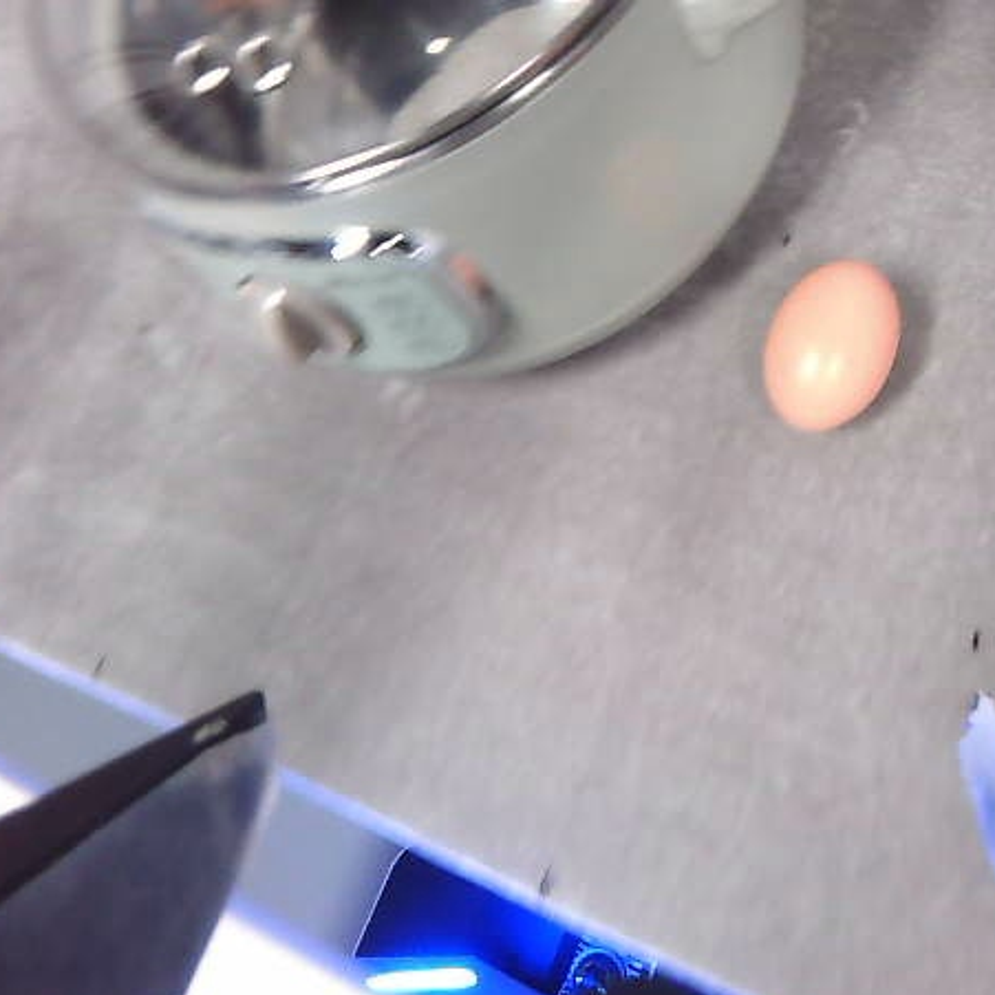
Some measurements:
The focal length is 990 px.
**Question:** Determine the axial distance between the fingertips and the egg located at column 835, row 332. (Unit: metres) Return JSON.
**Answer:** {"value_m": 0.207}

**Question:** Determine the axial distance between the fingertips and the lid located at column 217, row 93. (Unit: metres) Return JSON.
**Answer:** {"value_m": 0.191}

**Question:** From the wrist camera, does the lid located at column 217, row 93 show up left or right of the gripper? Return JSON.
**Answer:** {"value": "left"}

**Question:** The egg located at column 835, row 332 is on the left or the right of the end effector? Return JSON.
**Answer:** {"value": "right"}

